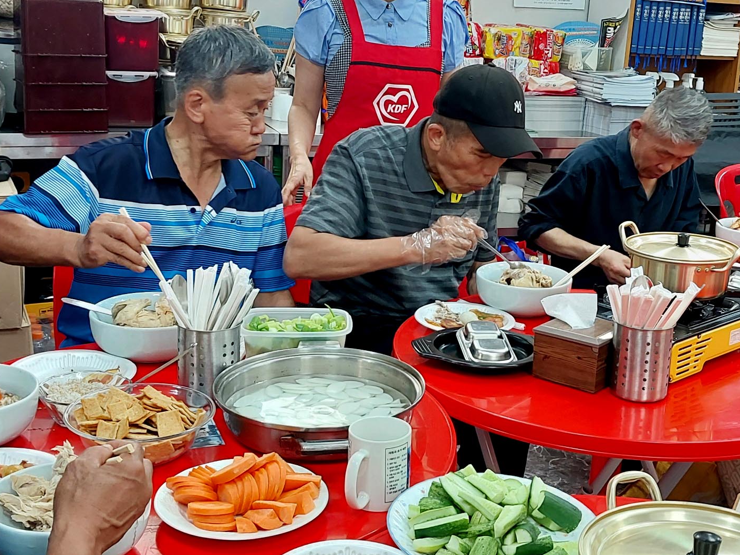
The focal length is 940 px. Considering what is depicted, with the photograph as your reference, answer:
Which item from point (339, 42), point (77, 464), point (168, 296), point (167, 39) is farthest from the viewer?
point (167, 39)

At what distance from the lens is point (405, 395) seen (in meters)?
1.84

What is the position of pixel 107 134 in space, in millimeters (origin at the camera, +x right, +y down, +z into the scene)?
(-1224, -666, 4515)

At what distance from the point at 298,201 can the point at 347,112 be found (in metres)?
0.47

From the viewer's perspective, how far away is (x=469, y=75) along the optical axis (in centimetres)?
249

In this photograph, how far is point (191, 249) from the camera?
2.57m

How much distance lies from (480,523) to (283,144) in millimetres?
3472

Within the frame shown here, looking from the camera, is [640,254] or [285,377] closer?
[285,377]

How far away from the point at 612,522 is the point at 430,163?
1771mm

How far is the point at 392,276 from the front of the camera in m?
2.74

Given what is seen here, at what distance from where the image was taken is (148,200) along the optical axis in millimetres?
2559

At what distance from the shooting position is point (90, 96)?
435 centimetres

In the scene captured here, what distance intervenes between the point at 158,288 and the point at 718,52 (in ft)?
15.7

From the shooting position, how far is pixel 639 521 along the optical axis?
3.39ft

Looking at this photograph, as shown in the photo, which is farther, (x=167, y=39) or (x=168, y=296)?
(x=167, y=39)

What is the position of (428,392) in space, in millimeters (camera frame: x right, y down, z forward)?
(129, 251, 2035)

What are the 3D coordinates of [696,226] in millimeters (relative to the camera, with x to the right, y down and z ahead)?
(1219, -190, 3464)

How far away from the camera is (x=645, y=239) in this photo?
2414mm

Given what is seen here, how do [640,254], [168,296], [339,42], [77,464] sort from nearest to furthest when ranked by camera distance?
[77,464], [168,296], [640,254], [339,42]

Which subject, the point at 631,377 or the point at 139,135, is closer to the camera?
the point at 631,377

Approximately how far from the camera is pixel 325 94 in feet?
13.2

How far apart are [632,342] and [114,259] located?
1148 mm

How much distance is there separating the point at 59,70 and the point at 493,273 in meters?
2.52
